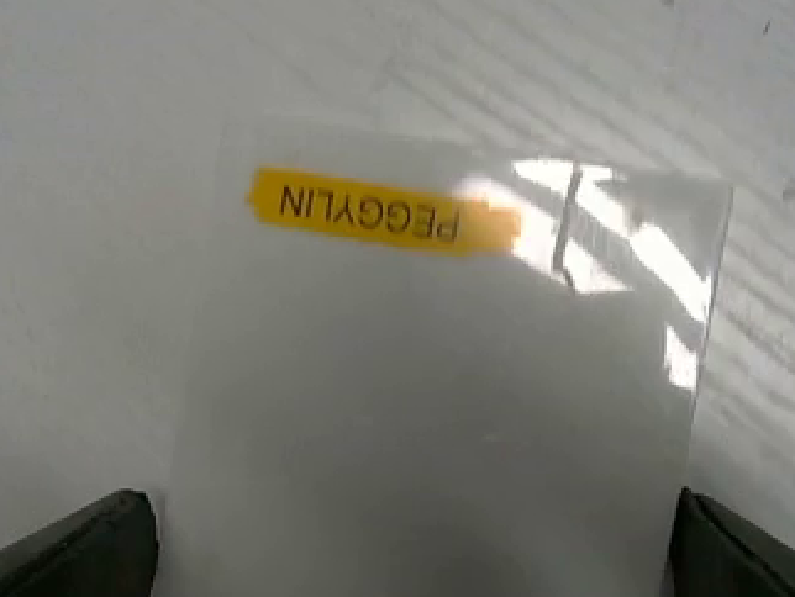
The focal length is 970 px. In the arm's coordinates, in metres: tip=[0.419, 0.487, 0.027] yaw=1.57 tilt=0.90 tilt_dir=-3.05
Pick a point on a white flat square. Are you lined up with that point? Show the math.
White flat square: at (440, 395)
Where the gripper would land if lowered straight down: (413, 515)
Offset right in the image ~ 0.004 m
Offset up in the image ~ 0.019 m
Image right, in the arm's axes = (cos(yaw), sin(yaw)) = (cos(1.57), sin(1.57)) = (0.001, 1.000)
Image up, in the arm's axes = (-sin(yaw), cos(yaw)) = (-1.000, 0.001)
Move = offset right * image right + offset up * image up = 0.004 * (0.001, 1.000) + 0.019 * (-1.000, 0.001) = (-0.019, 0.004) m
Target = tip + move = (0.419, 0.487) + (-0.019, 0.004) = (0.400, 0.491) m
Length of the move = sqrt((-0.019)**2 + 0.004**2) = 0.019 m
Lined up (within 0.02 m)? 0.019 < 0.02, so yes
